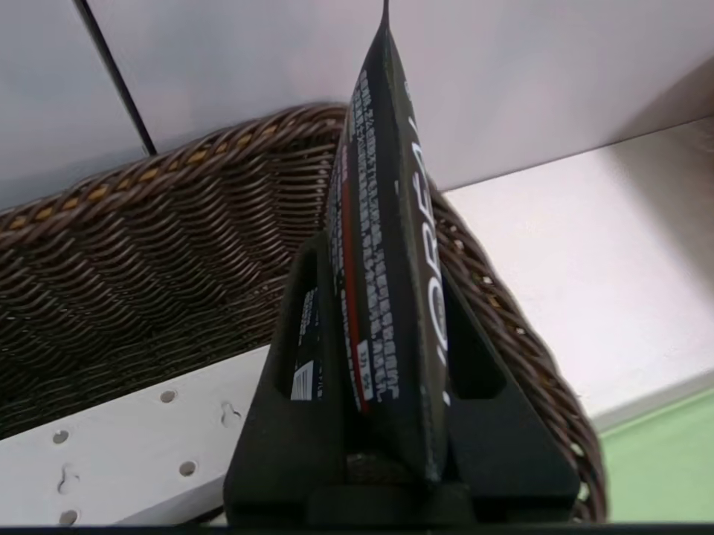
estimated depth of the point at <296, 92> ... 20.8 centimetres.
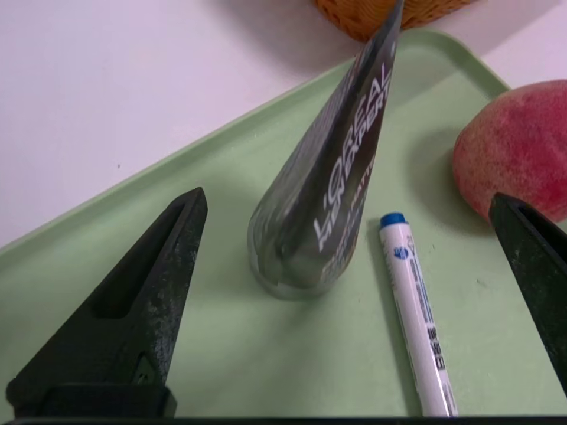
estimated depth of the point at <83, 58> ... 24.3 centimetres.
